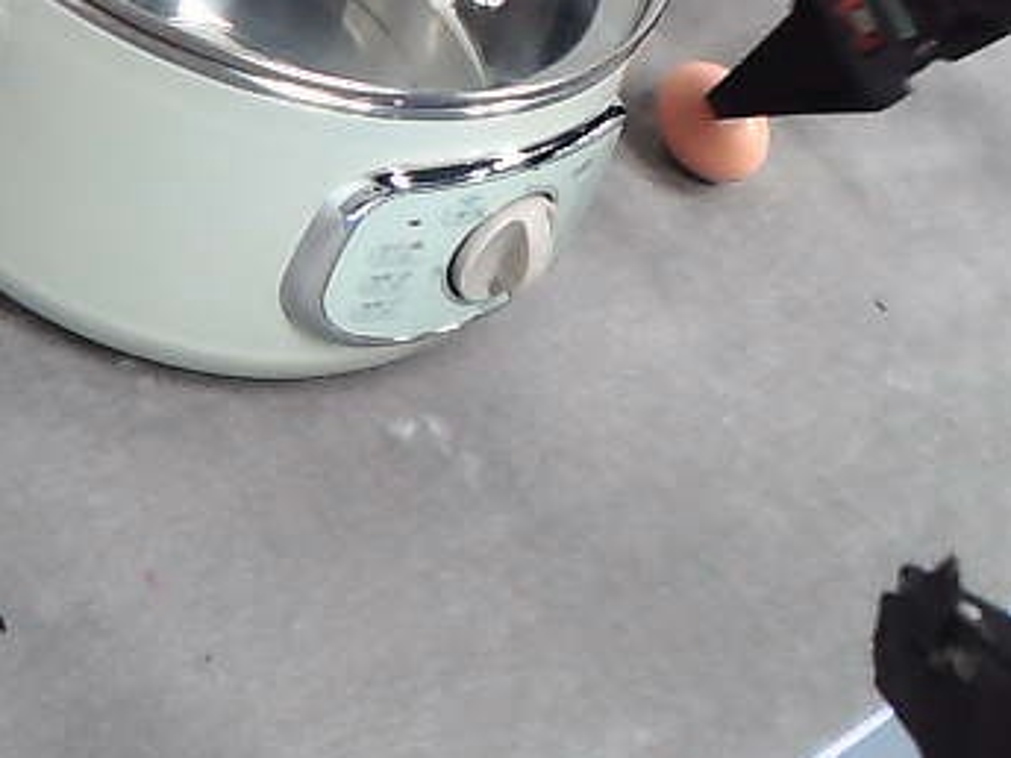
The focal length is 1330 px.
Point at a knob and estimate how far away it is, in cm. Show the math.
Pixel: (506, 251)
Endpoints: (453, 283), (553, 226)
Apparent span = √((553 - 453)² + (283 - 226)²) = 115 px
True span ≈ 3.5 cm
Distance = focal length · true span / apparent span = 1330 · 3.5 / 115 = 40.5 cm
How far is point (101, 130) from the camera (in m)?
0.34
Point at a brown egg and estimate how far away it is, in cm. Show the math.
Pixel: (715, 148)
Endpoints: (668, 75), (750, 175)
Apparent span = √((750 - 668)² + (175 - 75)²) = 129 px
True span ≈ 5.7 cm
Distance = focal length · true span / apparent span = 1330 · 5.7 / 129 = 58.8 cm
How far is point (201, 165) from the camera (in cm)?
34.4
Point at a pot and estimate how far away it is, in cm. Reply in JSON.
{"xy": [204, 98], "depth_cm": 32.8}
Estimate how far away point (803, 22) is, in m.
0.52
